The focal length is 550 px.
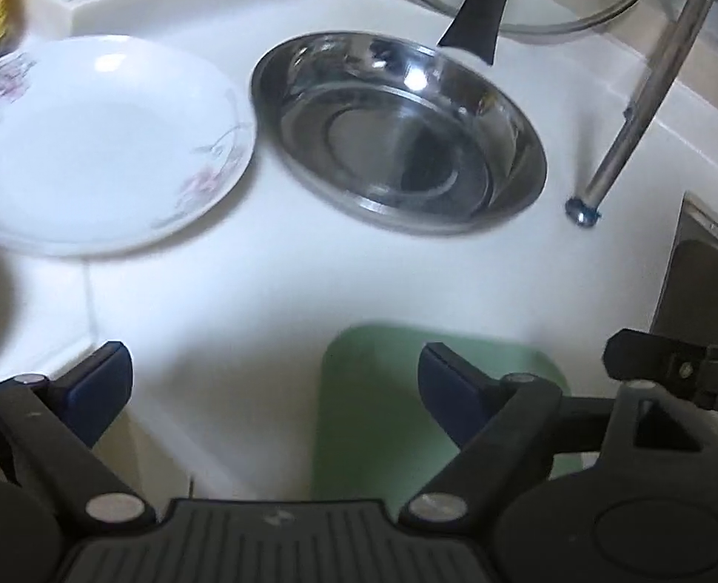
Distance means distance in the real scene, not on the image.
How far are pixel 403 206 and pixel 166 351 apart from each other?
0.581 feet

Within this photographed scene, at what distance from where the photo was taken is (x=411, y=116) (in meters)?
0.41

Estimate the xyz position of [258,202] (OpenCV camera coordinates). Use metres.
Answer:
(-0.060, -0.054, 0.326)

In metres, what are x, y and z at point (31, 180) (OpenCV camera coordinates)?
(-0.192, -0.062, 0.279)

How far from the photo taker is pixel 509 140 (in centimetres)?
39.5

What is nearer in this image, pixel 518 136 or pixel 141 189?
pixel 141 189

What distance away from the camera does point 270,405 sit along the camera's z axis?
0.825ft

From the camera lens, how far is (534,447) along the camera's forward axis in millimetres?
82

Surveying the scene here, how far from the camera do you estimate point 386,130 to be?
0.40 m

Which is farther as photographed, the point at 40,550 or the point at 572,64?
the point at 572,64

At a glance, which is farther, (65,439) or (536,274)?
(536,274)

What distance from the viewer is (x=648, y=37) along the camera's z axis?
52.9 cm

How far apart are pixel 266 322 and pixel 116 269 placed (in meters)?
0.08

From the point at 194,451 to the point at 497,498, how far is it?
18.7 centimetres

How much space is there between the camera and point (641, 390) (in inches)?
3.71

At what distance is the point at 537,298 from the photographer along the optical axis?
0.34m

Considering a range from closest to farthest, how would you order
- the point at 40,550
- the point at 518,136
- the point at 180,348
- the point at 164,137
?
the point at 40,550 → the point at 180,348 → the point at 164,137 → the point at 518,136

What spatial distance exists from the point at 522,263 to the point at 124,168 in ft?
0.86

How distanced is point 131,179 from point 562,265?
0.947 feet

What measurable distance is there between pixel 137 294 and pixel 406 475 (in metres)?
0.16

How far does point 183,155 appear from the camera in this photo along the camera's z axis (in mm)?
321

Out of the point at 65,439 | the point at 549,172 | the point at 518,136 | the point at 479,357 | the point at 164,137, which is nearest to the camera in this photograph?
the point at 65,439

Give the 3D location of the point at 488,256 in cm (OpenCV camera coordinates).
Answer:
(8.5, -2.1, 35.3)
